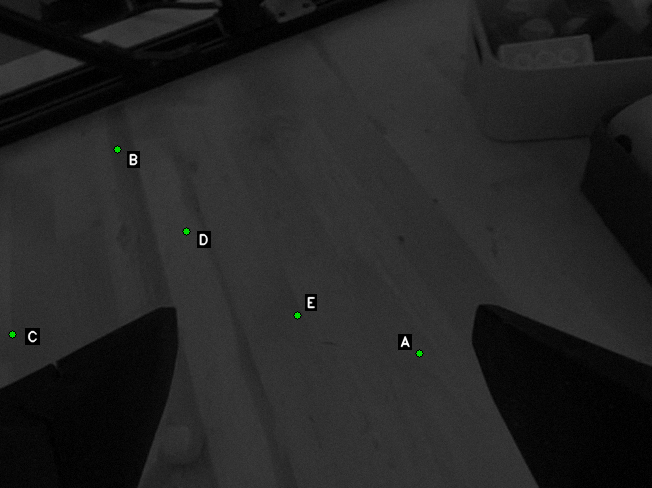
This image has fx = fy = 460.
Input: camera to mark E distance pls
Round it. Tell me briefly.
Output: Looks like 0.35 meters.
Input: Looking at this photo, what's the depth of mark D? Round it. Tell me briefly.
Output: Somewhere near 0.40 meters.
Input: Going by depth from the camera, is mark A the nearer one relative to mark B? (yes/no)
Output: Yes
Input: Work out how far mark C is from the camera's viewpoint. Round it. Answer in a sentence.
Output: It's 0.36 meters away.
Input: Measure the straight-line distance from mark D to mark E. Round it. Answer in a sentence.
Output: They're about 0.14 meters apart.
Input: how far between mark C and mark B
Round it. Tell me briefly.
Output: approx 0.22 meters
